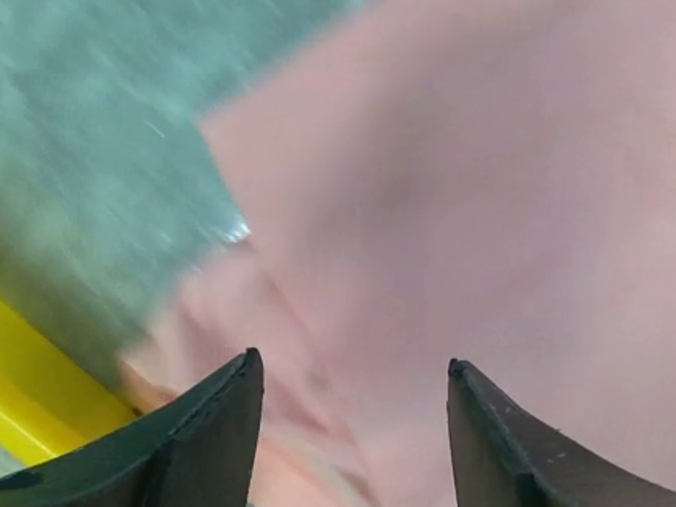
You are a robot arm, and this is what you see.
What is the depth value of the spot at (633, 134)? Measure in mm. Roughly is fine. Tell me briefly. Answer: I'd say 212 mm.
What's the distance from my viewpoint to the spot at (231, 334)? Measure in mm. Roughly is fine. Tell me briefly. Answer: Looks like 241 mm.
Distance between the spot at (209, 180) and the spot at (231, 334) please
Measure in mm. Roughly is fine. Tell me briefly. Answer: About 58 mm, straight-line.
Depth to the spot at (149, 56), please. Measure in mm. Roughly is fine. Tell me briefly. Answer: Maybe 224 mm.
